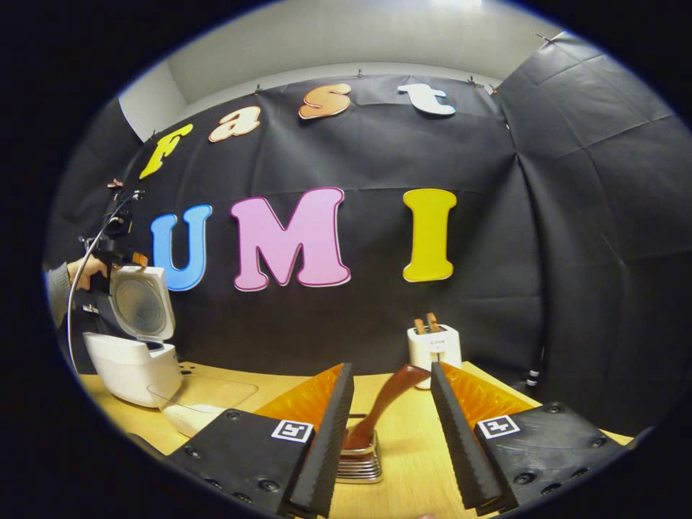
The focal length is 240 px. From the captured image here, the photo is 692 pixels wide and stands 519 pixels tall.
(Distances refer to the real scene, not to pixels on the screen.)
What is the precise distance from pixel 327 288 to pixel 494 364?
58.5 cm

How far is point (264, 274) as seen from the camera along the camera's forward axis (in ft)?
2.114

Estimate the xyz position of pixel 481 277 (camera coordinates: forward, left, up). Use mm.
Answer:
(575, -388, -57)

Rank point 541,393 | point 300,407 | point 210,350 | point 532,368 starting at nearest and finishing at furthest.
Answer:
point 300,407 < point 541,393 < point 532,368 < point 210,350

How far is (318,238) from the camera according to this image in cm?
63.0

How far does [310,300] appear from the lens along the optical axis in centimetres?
64.3

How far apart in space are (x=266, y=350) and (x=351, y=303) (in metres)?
0.337

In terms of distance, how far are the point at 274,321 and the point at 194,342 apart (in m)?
0.362

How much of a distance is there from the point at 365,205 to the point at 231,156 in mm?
552

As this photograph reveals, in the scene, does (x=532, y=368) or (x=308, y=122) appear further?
(x=308, y=122)

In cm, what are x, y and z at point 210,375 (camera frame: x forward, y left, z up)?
(60.0, 49.3, -44.1)

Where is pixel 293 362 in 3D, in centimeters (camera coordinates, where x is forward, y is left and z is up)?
(65.9, 18.2, -36.8)

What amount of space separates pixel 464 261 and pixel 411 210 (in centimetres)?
22.8

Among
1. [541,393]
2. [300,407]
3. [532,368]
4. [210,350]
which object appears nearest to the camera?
[300,407]

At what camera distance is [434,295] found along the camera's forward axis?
0.624 m

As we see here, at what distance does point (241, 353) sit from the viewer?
66.2 cm

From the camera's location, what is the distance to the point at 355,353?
2.117 feet

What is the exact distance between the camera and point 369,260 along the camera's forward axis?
62.6cm

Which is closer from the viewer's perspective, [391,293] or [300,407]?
[300,407]

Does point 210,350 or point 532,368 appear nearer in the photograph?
point 532,368

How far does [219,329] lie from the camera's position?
657 mm

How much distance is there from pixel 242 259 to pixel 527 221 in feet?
2.803

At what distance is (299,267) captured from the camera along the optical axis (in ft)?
2.088
